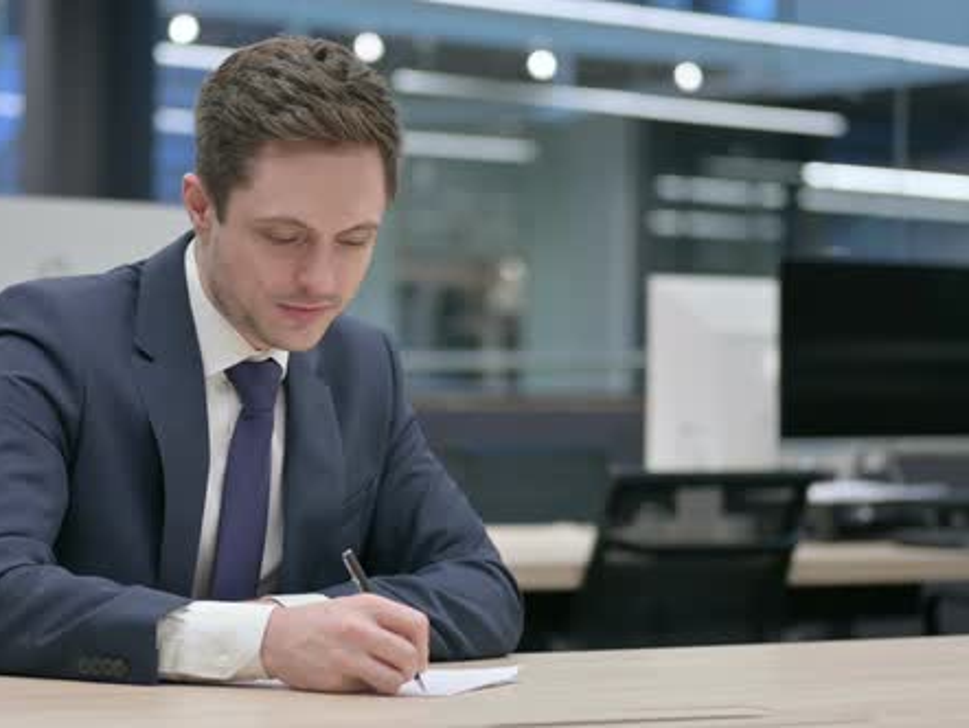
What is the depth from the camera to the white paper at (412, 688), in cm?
169.9
